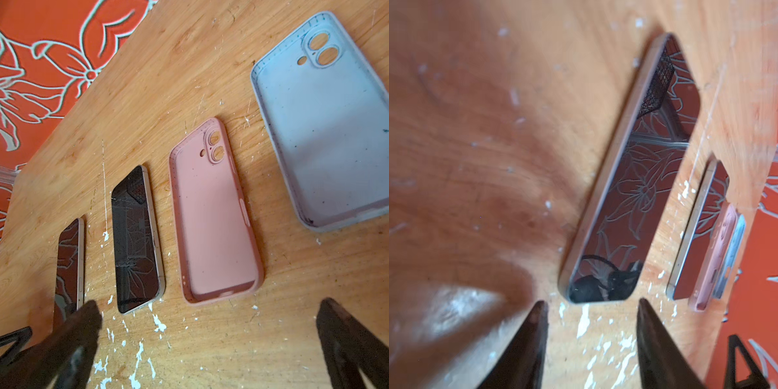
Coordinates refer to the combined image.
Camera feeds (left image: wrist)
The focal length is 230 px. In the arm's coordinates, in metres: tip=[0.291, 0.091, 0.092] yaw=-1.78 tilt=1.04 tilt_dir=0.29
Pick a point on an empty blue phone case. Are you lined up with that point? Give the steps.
Empty blue phone case: pixel (345, 136)
Going straight down, the gripper lands at: (281, 298)
Error right in the picture ≈ 0.058 m
Error up in the picture ≈ 0.092 m
Picture right, in the arm's axes = (cos(yaw), sin(yaw)) = (cos(-1.78), sin(-1.78)) = (-0.208, -0.978)
Picture up, in the arm's axes = (-sin(yaw), cos(yaw)) = (0.978, -0.208)
Move = error right · picture right + error up · picture up = 0.058 · (-0.208, -0.978) + 0.092 · (0.978, -0.208) = (0.078, -0.076) m
Target = tip + move = (0.291, 0.091) + (0.078, -0.076) = (0.369, 0.015) m
Distance to move = √(0.078² + (-0.076)²) = 0.109 m
Lined up (within 0.02 m)? 0.109 ≥ 0.02, so no
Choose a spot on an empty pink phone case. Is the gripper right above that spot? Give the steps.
Empty pink phone case: pixel (216, 223)
Going straight down, the gripper lands at: (281, 298)
Error right in the picture ≈ -0.049 m
Error up in the picture ≈ 0.054 m
Picture right, in the arm's axes = (cos(yaw), sin(yaw)) = (cos(-1.78), sin(-1.78)) = (-0.208, -0.978)
Picture up, in the arm's axes = (-sin(yaw), cos(yaw)) = (0.978, -0.208)
Move = error right · picture right + error up · picture up = -0.049 · (-0.208, -0.978) + 0.054 · (0.978, -0.208) = (0.063, 0.037) m
Target = tip + move = (0.291, 0.091) + (0.063, 0.037) = (0.354, 0.128) m
Distance to move = √(0.063² + 0.037²) = 0.073 m
Lined up (within 0.02 m)? 0.073 ≥ 0.02, so no
